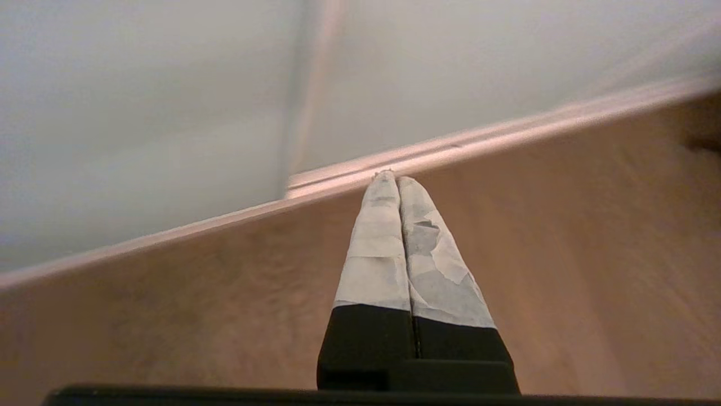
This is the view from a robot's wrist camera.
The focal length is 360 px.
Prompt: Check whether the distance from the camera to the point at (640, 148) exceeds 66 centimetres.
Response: yes

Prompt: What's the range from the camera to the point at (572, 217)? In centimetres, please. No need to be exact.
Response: The camera is 109 centimetres from the point at (572, 217).

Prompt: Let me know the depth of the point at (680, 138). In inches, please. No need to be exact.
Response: Maybe 41 inches.

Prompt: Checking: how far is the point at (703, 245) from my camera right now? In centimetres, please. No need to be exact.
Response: Approximately 96 centimetres.

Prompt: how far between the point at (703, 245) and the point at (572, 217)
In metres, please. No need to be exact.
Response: Roughly 0.32 metres.

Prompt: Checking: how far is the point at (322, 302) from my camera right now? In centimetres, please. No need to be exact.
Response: It's about 84 centimetres away.

